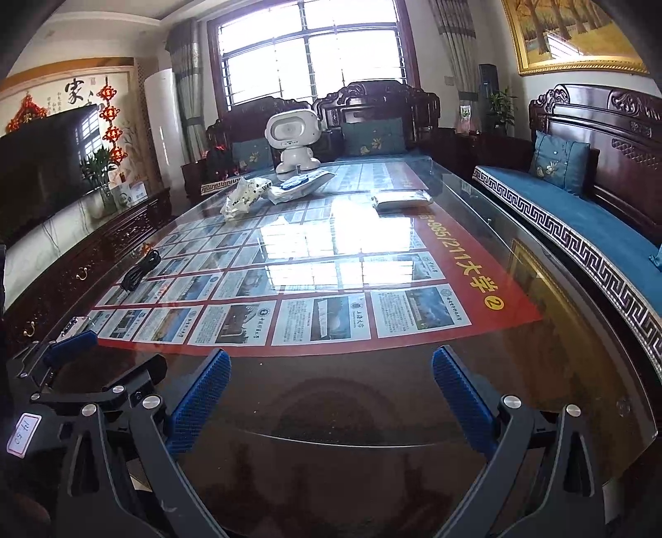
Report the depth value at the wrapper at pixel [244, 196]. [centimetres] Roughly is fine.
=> 60
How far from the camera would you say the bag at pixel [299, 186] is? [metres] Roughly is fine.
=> 0.64
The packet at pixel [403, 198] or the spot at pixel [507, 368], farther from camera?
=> packet at pixel [403, 198]
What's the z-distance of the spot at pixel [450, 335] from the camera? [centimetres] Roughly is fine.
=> 22
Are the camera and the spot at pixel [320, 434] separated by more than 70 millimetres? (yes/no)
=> Yes.
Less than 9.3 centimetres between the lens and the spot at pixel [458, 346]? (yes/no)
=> No.
